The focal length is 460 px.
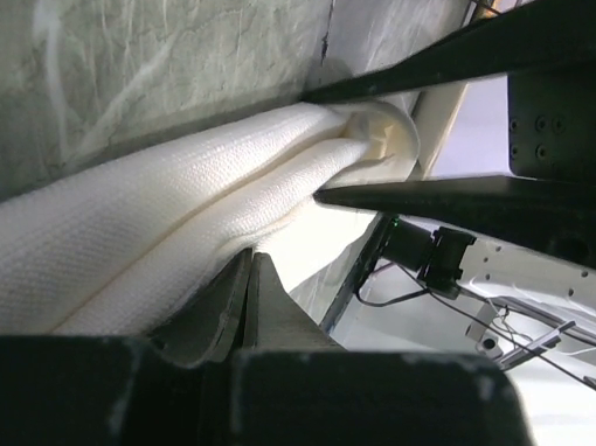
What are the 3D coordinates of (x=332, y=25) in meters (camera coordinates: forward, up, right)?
(0.155, 0.068, 0.012)

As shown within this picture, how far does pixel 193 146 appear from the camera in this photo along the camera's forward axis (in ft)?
0.309

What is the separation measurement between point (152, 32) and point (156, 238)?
3.8 cm

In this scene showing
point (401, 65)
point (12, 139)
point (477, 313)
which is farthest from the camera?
point (477, 313)

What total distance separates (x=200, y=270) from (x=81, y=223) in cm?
3.5

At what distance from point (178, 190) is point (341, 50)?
0.373 feet

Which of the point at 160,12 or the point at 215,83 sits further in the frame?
the point at 215,83

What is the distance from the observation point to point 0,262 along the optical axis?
57 millimetres

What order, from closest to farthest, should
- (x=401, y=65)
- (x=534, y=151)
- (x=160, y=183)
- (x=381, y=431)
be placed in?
(x=381, y=431) < (x=160, y=183) < (x=401, y=65) < (x=534, y=151)

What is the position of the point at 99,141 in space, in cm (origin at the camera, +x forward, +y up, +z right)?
(7.6, 1.4, -3.4)

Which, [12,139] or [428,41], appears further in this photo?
[428,41]

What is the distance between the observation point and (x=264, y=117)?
12.4 cm

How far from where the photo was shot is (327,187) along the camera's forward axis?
0.550 feet

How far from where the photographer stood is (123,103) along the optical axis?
0.253 feet

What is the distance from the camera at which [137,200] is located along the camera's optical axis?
7.9cm

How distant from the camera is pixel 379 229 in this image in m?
0.630

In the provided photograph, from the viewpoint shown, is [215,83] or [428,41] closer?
[215,83]

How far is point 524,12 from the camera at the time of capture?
0.381 feet

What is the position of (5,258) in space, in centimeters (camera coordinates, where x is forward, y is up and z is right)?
(5.8, -0.5, -3.9)

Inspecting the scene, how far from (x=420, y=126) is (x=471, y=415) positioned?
1.489 ft

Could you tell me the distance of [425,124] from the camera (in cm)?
45.5

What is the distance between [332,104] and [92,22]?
0.326ft

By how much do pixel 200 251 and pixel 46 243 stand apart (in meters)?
0.039
